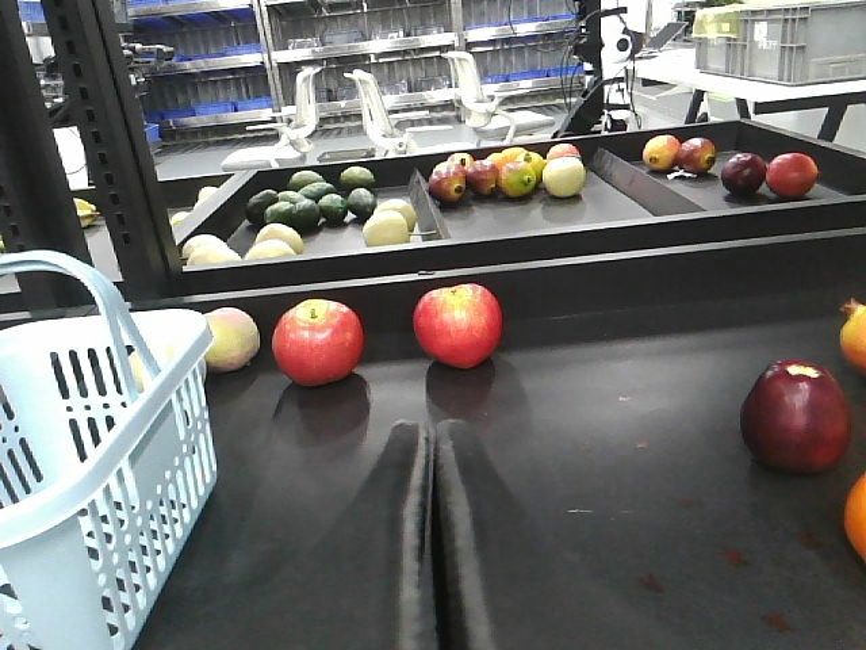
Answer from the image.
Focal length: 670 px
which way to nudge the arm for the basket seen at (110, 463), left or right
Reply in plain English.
Relative to the gripper, the basket seen at (110, 463) is on the left.
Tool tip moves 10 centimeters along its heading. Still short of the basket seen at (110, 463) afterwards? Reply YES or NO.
YES
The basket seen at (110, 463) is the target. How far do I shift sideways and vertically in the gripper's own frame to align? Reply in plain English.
To line the gripper up with the basket seen at (110, 463) in its own frame, it should move 17.6 centimeters to the left and 14.7 centimeters down.
